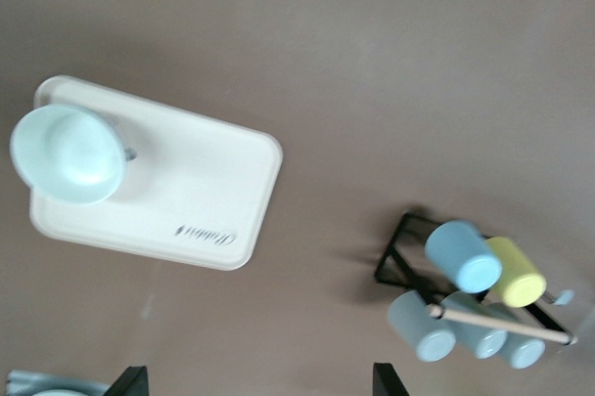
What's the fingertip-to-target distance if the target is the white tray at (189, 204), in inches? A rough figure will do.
Looks like 16 in.
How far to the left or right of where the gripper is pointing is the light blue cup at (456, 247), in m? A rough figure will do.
0.23 m right or so.
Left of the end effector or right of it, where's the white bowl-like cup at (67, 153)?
Looks like left.
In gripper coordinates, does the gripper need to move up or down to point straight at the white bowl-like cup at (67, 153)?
It's up in the gripper's frame.
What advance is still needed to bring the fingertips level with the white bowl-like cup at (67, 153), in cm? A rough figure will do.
32 cm from the fingertips.
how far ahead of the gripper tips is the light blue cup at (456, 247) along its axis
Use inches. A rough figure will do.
About 13 in along the axis.
